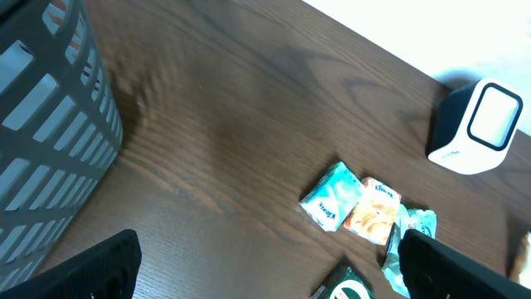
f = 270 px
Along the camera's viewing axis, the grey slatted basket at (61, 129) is 16.3 centimeters out.
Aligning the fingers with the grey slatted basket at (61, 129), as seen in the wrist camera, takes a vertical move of 1.1 centimeters up.
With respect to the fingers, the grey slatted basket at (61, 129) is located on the left.
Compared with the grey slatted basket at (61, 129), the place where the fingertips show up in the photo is lower.
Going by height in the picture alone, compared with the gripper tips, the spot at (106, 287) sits lower.
